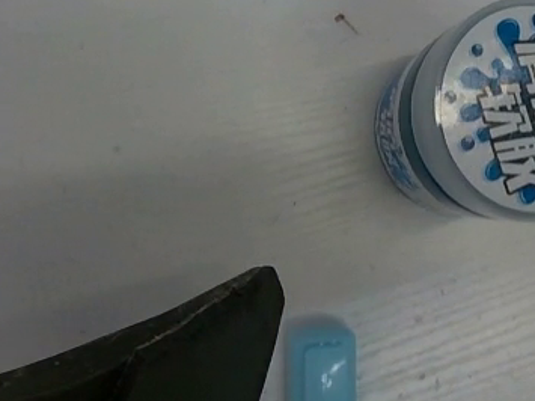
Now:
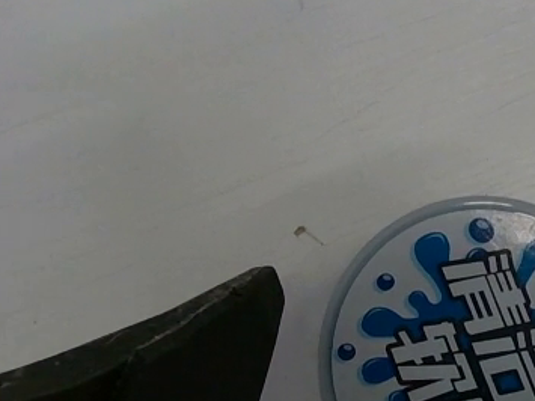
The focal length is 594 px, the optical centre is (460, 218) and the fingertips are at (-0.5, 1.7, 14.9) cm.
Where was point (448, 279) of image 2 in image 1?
[518, 53]
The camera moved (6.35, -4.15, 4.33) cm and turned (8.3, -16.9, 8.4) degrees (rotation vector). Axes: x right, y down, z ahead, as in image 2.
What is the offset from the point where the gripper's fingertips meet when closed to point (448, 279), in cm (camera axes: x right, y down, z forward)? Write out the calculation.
Match in image 1: (518, 53)
Lens distortion: small
Without the rotation = (518, 53) rotated by (-8.3, 16.9, -8.4) degrees = (680, 115)
Shift in x = 680 − 448 = 232 px
Pixels from centre = 680 − 460 = 220 px
Depth = (focal length × move right − pixels from centre × move ahead) / shift = (594 × 6.35 − 220 × 4.33) / 232 = (3771.9 − 952.6) / 232 = 2819.3 / 232 = 12.2 cm
Right of the camera = (x − centre x) × depth / focal length = (448 − 460) × 12.2 / 594 = -0.2 cm
Down from the camera = (y − centre y) × depth / focal length = (279 − 218) × 12.2 / 594 = 1.3 cm
From the fingertips = (right, down, depth) − fingertips = (-0.2, 1.3, 12.2) − (-0.5, 1.7, 14.9) = (0.3, -0.4, -2.7) cm
Between the fingers? no
